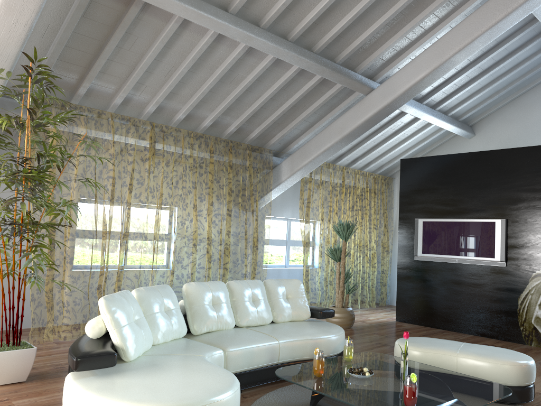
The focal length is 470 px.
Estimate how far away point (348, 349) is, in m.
3.522
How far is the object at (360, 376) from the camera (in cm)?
316.7
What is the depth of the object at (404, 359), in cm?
314.4
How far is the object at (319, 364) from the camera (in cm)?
312.5
